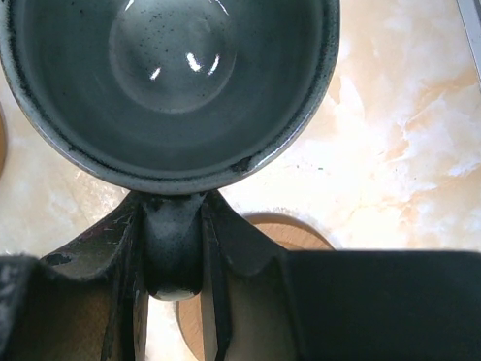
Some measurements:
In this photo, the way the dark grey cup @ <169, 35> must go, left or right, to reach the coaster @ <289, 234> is right.
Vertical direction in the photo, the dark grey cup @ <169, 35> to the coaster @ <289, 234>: down.
